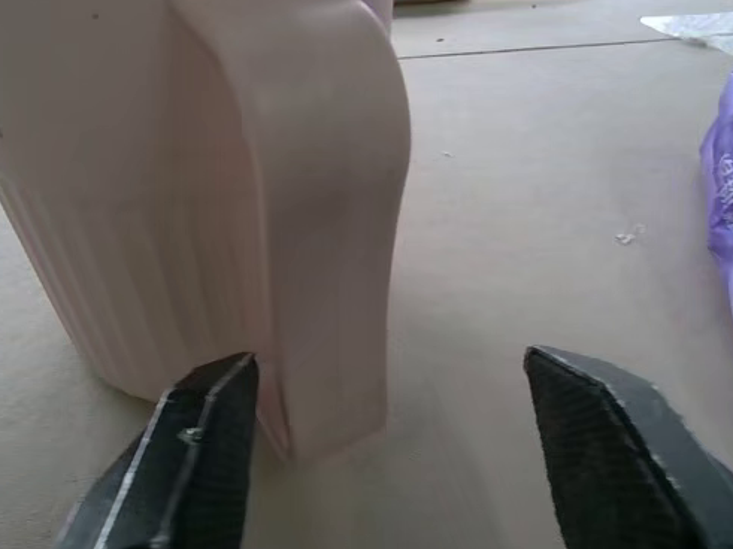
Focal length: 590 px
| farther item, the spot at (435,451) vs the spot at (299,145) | The spot at (435,451). |
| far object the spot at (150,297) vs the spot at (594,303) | The spot at (594,303). |
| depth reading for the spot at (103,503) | 2.4 inches. |
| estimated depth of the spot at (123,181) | 3.6 inches. |
